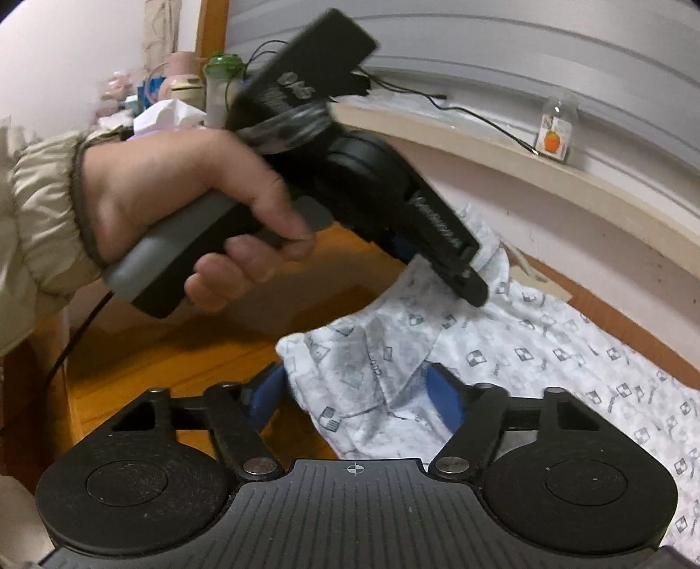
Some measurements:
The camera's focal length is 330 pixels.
| camera range to pixel (542, 343) | 17.3 cm |
| depth to pixel (418, 548) | 3.5 cm |
| farther from lens, pixel (166, 218) or pixel (250, 373) | Pixel (250, 373) |
| deeper object, pixel (187, 235) vs pixel (563, 338) | Pixel (563, 338) |
| distance from camera to pixel (226, 455) | 6.0 cm |
| true distance pixel (187, 235) to pixel (226, 455) | 11.3 cm |
| straight-line distance pixel (166, 218) to pixel (250, 373) | 8.9 cm |
| 3D distance between pixel (418, 548) and pixel (563, 338) | 18.4 cm |
